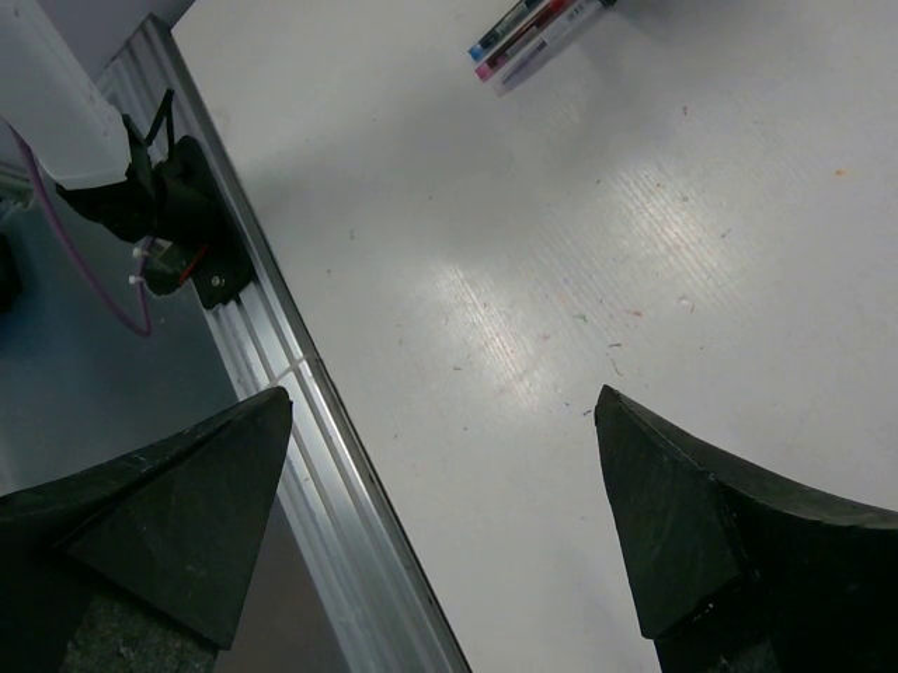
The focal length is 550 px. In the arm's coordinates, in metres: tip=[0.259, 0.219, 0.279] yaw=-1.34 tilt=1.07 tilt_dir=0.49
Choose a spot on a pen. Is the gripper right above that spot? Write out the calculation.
Pen: at (494, 41)
Going straight down, the gripper lands at: (618, 408)
Gap right in the image: about -0.087 m
Gap up in the image: about 0.306 m
Image right, in the arm's axes = (cos(yaw), sin(yaw)) = (cos(-1.34), sin(-1.34)) = (0.229, -0.973)
Image up, in the arm's axes = (-sin(yaw), cos(yaw)) = (0.973, 0.229)
Move = gap right * image right + gap up * image up = -0.087 * (0.229, -0.973) + 0.306 * (0.973, 0.229) = (0.278, 0.155) m
Target = tip + move = (0.259, 0.219) + (0.278, 0.155) = (0.537, 0.374) m
Length of the move = sqrt(0.278^2 + 0.155^2) = 0.318 m
Lined up (within 0.02 m)? 0.318 >= 0.02, so no
